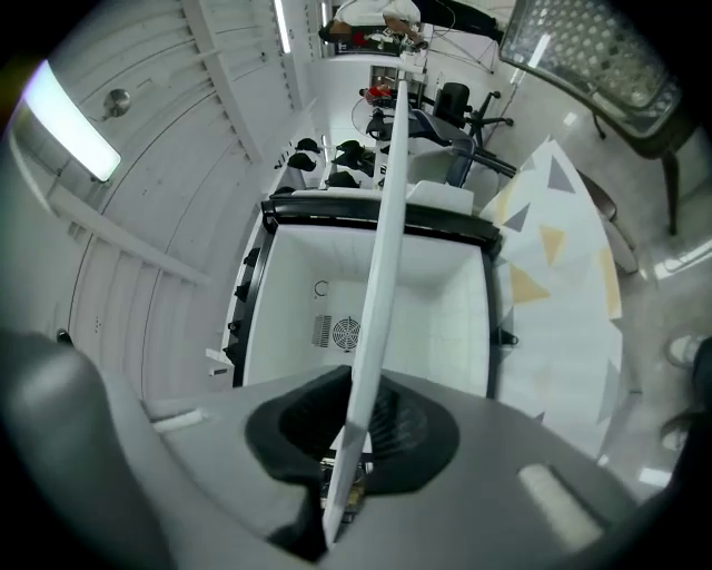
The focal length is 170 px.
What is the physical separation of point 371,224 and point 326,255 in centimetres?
13.9

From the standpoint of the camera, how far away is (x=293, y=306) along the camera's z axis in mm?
378

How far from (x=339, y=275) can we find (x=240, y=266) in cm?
89.8

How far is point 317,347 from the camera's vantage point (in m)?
0.438

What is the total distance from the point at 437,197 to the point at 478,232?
102mm

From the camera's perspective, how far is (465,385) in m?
0.261

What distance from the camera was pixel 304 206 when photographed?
0.274 meters

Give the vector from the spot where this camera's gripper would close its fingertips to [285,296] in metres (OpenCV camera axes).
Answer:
(-0.148, -0.025, 0.235)

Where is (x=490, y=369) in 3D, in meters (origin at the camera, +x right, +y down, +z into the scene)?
(0.224, 0.145, 0.220)

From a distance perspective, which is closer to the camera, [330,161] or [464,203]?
[464,203]

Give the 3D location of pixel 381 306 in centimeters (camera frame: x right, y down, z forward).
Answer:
(1.2, 1.2, 8.6)

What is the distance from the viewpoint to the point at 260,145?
1928mm

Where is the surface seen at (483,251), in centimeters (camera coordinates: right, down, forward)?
(25.3, -6.5, 28.6)

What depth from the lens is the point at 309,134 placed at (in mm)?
3557

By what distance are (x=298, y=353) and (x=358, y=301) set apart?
8.59 inches

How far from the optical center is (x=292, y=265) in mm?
358

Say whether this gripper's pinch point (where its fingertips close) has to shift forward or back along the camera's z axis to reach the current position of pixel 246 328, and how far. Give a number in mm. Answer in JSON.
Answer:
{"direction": "forward", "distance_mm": 143}

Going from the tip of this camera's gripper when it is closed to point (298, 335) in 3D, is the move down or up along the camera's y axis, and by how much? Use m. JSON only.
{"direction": "down", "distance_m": 0.082}

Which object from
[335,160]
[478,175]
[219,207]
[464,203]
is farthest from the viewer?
[219,207]

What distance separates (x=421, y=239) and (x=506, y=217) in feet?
0.642

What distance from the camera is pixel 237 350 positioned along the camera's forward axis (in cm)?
23.8

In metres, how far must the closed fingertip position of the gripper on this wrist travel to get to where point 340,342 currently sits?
0.349

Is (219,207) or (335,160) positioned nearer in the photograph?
(335,160)

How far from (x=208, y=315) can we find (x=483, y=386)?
2.298 metres

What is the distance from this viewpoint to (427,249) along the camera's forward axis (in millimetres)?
314

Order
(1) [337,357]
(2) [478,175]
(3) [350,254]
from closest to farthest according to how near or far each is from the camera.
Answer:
(3) [350,254], (1) [337,357], (2) [478,175]
